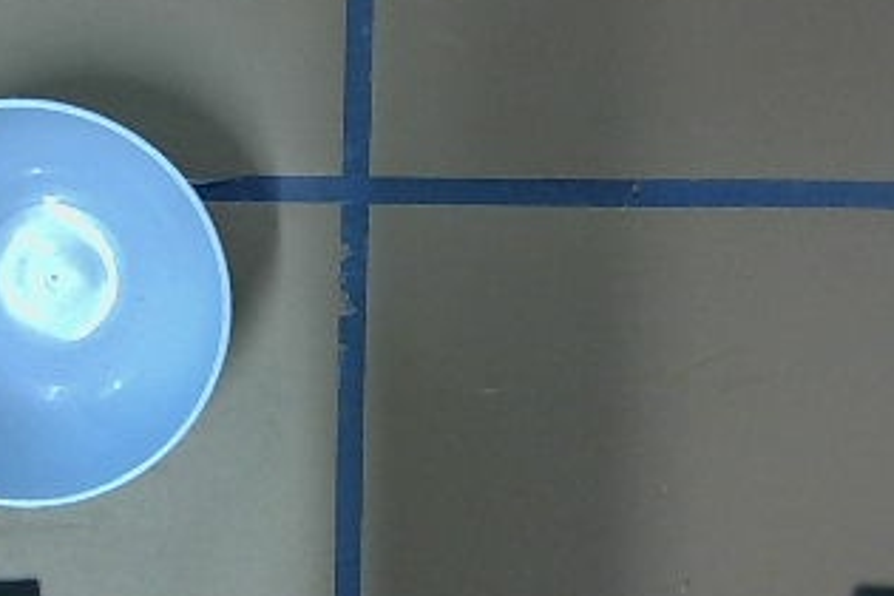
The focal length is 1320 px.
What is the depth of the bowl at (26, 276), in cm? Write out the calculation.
Actual span ≈ 13.7 cm
Opposite edges: (24, 100), (24, 506)
Span in pixels = 506 − 100 = 406 px
Distance from the camera = focal length × actual span / span in pixels = 1320 × 13.7 / 406 = 44.5 cm
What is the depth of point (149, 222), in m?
0.468
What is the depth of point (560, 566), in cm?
49.8
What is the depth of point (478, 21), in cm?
47.9
